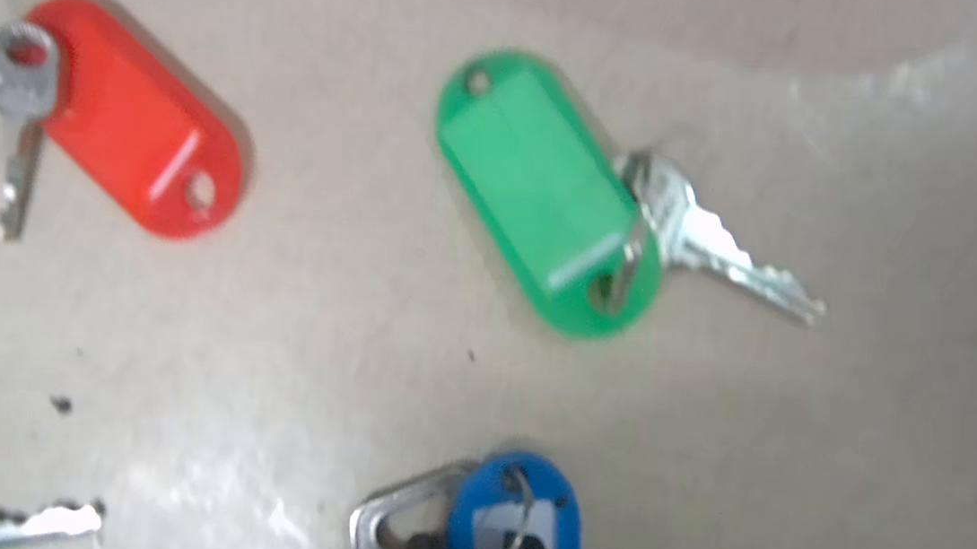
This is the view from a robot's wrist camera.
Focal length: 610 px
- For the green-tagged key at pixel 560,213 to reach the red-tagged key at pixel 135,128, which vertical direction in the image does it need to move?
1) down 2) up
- 2
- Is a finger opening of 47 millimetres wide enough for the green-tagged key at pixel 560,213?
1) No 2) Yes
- 2
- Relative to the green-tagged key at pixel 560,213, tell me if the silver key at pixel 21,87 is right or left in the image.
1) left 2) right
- 1
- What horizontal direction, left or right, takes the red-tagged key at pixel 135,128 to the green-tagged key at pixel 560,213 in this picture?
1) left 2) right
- 2
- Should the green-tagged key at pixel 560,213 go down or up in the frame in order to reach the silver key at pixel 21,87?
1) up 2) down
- 1
